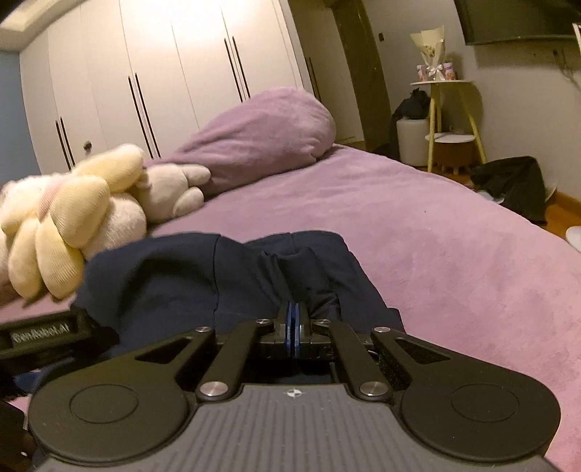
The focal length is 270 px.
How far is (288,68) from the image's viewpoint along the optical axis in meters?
1.674

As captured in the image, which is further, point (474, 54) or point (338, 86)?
point (338, 86)

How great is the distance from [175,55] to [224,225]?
1889mm

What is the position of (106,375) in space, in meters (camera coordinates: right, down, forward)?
(-0.049, 0.033, 0.053)

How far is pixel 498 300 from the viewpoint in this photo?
0.525ft

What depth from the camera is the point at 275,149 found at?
25.67 inches

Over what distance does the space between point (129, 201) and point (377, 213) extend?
496 millimetres

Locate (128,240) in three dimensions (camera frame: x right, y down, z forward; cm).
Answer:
(-33.3, -1.4, 47.4)

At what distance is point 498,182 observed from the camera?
122.3 cm

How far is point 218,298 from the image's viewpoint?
158 mm

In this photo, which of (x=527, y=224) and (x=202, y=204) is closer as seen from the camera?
(x=527, y=224)

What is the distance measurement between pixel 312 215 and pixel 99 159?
53.7cm

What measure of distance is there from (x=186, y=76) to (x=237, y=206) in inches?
67.13

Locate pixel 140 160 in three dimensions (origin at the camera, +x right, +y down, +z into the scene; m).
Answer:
(-0.363, -0.207, 0.546)

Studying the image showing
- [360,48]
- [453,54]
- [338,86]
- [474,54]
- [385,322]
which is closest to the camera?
[385,322]

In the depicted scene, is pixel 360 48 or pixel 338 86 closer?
pixel 360 48

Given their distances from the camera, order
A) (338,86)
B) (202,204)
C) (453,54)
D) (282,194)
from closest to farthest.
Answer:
(282,194) → (202,204) → (453,54) → (338,86)

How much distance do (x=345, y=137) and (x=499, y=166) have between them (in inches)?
94.26

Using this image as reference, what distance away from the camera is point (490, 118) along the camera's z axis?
1.300 metres

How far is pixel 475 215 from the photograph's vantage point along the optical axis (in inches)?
10.69

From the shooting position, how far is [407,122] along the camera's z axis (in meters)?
1.869

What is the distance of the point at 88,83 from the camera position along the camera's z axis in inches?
55.15

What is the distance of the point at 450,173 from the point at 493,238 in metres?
1.942
